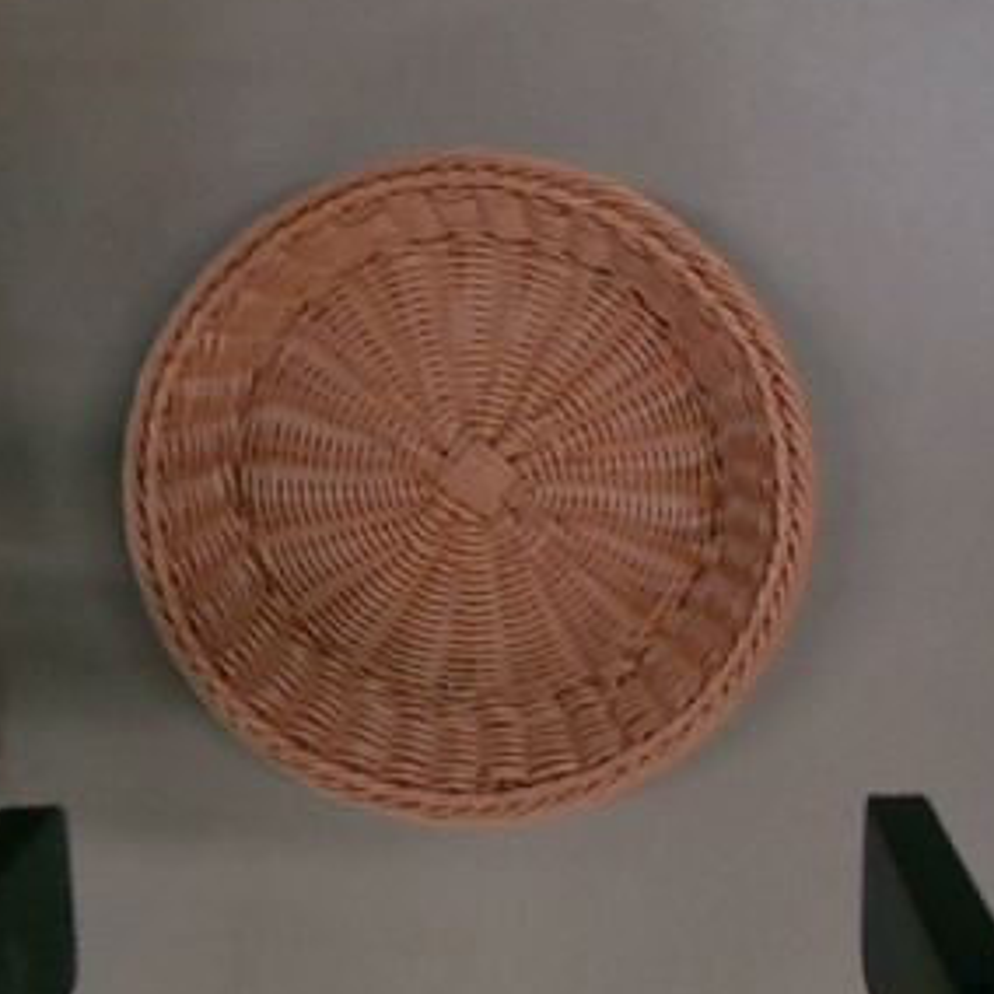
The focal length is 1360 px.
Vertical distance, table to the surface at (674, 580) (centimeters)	1.9
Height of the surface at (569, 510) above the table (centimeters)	1.7
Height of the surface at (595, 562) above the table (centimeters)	1.6
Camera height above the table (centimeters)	62.1
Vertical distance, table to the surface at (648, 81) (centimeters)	0.0
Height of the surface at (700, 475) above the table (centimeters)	1.7
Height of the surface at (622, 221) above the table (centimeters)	5.3
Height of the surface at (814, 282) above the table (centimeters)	0.0
